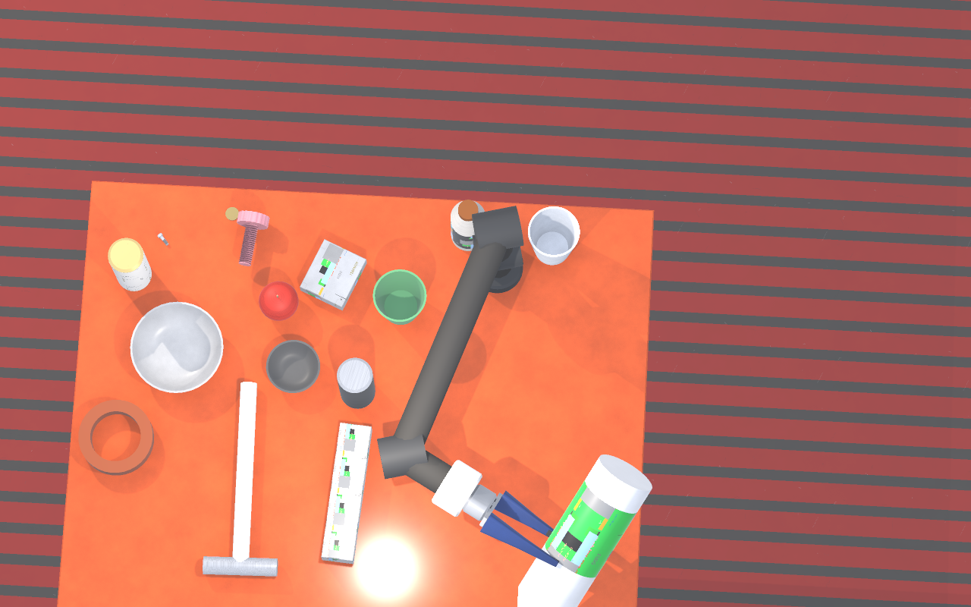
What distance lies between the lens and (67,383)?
18.566ft

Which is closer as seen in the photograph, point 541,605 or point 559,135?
point 541,605

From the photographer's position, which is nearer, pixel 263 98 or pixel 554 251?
pixel 554 251

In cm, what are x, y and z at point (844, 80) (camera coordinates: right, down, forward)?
(63.9, -39.6, 578.2)

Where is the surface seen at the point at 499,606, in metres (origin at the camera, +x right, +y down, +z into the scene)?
(0.021, 0.452, 4.849)

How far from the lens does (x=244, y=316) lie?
4.94 metres

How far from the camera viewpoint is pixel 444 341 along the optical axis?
15.413 feet

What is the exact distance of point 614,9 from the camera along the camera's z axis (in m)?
5.81

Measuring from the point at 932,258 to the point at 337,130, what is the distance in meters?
1.07

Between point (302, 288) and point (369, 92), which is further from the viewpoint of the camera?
point (369, 92)

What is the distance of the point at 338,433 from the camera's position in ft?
15.97

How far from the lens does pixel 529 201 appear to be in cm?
573.3

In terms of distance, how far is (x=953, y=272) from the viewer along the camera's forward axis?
570.7 cm

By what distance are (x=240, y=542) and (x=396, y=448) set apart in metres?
0.32

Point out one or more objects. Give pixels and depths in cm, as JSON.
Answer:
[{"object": "bottle", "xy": [463, 224], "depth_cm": 484.3}, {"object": "can", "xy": [356, 383], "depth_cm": 478.5}]

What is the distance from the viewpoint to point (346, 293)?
492.4cm

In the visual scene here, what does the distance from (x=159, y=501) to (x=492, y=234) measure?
66.2 centimetres

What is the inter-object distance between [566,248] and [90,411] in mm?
762
